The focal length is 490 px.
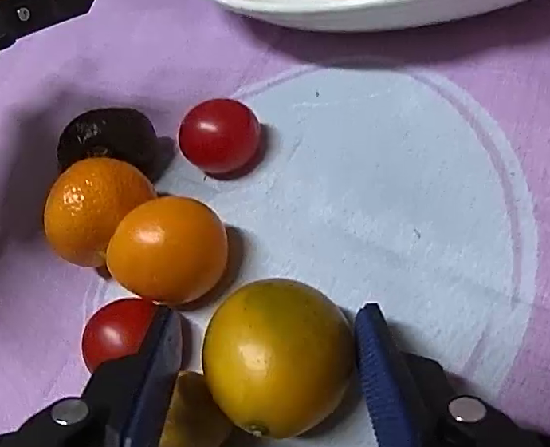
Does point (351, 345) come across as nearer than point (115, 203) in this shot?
Yes

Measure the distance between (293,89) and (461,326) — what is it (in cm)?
11.7

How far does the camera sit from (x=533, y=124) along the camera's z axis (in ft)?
0.45

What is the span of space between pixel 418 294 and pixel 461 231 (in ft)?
0.07

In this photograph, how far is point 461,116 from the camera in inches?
6.01

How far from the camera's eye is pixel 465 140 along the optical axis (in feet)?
0.49

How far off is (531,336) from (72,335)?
0.16 m

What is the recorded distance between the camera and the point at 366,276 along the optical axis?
0.467 ft

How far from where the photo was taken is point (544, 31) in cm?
15.3

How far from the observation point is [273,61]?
208 mm

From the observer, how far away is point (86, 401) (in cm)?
8.2

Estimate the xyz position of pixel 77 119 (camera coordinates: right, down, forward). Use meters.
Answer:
(-0.078, -0.041, 0.180)

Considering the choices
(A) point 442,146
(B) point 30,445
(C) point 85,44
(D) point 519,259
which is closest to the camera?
(B) point 30,445

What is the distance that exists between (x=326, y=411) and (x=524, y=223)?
75 millimetres

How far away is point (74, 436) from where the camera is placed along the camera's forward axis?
0.234ft

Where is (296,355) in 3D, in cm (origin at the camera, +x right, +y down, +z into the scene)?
(0.5, 2.9, 10.7)

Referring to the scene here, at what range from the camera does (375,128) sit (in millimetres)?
167

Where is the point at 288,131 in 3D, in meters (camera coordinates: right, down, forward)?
(0.005, -0.035, 0.184)

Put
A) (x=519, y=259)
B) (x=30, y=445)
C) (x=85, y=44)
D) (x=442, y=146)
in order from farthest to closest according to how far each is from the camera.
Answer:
(x=85, y=44), (x=442, y=146), (x=519, y=259), (x=30, y=445)

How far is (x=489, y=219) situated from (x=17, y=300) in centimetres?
19.8

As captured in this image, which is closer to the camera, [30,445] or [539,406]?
[30,445]

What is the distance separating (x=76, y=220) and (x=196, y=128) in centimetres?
5.4

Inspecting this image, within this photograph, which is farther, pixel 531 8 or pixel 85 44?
pixel 85 44
